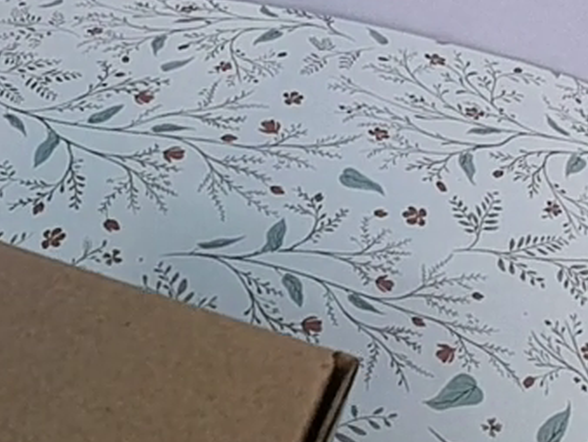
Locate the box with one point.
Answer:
[4,434]

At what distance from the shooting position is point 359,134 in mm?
437

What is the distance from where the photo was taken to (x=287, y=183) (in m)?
0.40

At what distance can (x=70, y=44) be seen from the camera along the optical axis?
51.3 cm

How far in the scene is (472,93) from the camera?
483 millimetres

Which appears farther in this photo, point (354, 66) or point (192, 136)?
point (354, 66)

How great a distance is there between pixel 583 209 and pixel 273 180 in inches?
8.96

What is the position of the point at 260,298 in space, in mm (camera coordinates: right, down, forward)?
(-19, 44, 339)

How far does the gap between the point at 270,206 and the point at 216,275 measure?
2.53 inches

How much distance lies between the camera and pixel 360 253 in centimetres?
36.5

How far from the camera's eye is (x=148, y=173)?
402 millimetres

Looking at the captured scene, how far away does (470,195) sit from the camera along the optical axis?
40.3 cm

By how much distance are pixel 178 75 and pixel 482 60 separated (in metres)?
0.27

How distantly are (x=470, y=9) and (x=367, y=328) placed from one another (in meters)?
0.34

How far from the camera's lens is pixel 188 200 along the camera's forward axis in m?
0.39

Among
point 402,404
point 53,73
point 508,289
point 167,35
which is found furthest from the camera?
point 167,35

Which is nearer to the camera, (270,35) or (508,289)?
(508,289)

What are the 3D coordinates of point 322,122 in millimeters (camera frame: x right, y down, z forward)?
(22, -74, 445)
